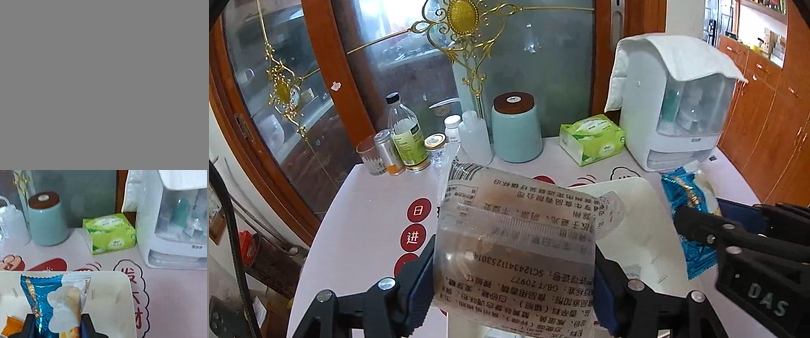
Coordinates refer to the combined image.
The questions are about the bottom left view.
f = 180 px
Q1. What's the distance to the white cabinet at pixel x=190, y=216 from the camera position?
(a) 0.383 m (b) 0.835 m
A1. (a)

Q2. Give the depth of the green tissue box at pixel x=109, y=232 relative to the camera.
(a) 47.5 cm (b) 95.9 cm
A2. (a)

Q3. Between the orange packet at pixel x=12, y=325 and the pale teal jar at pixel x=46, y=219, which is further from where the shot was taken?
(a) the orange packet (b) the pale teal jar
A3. (b)

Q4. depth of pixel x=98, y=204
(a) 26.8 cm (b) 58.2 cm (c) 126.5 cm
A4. (b)

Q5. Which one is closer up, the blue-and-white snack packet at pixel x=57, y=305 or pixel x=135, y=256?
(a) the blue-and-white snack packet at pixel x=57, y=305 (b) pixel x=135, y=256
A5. (a)

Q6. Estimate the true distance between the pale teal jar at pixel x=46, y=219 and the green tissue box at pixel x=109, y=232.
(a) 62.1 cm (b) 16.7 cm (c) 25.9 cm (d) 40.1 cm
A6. (b)

